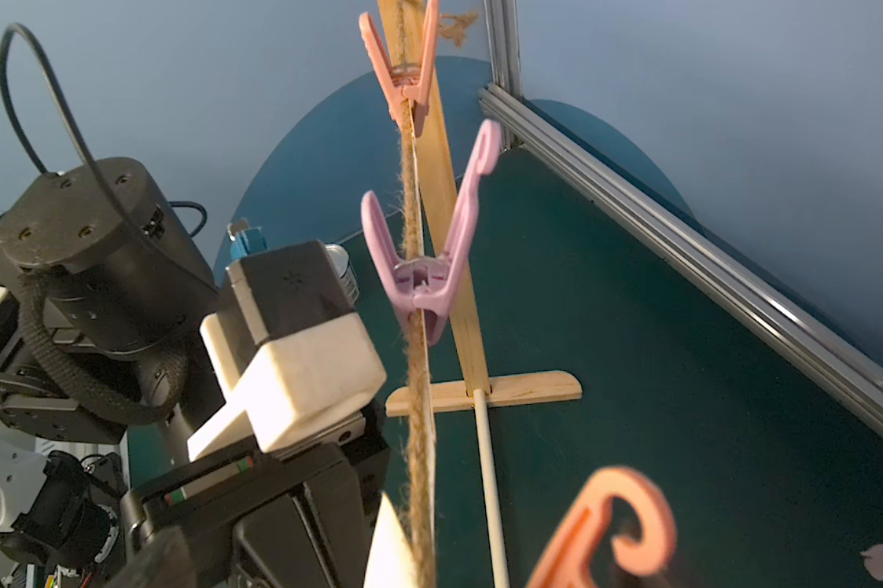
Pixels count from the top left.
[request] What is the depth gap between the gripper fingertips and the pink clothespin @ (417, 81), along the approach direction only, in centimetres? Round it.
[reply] The forward distance from the fingertips along the gripper's axis to the pink clothespin @ (417, 81) is 17 centimetres.
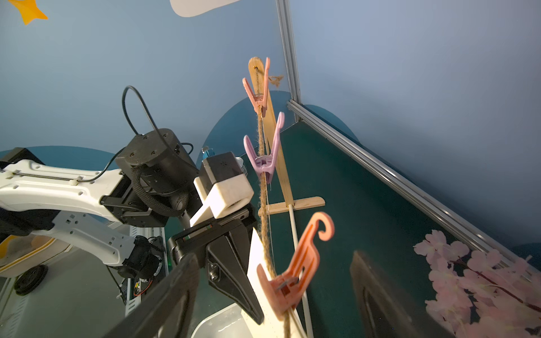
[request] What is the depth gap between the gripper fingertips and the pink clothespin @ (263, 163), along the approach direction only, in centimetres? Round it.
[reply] The forward distance from the fingertips along the gripper's axis to the pink clothespin @ (263, 163) is 10 centimetres.
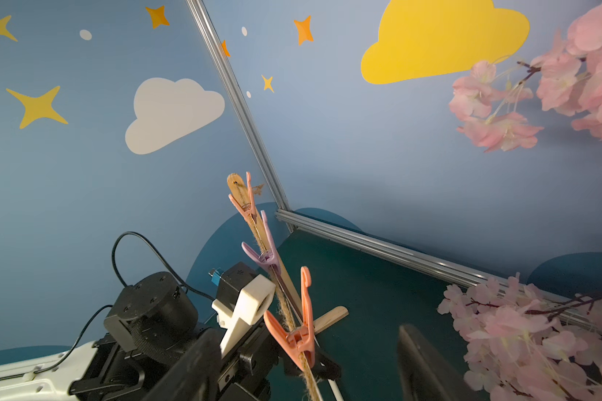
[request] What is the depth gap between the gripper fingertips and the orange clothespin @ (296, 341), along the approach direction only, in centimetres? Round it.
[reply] The forward distance from the fingertips along the gripper's axis to the orange clothespin @ (296, 341) is 6 centimetres.
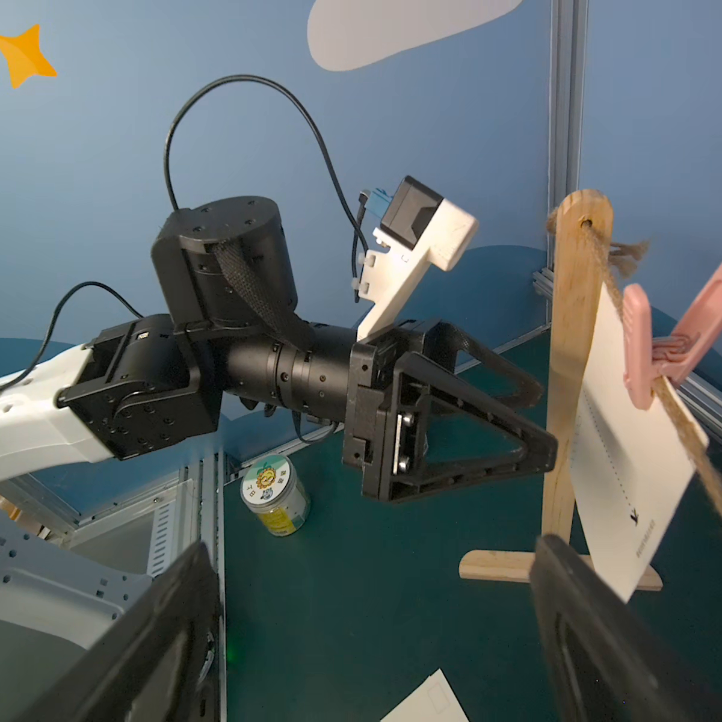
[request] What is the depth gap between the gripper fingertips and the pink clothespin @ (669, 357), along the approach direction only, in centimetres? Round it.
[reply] The forward distance from the fingertips along the gripper's axis to the pink clothespin @ (669, 357) is 8 centimetres.
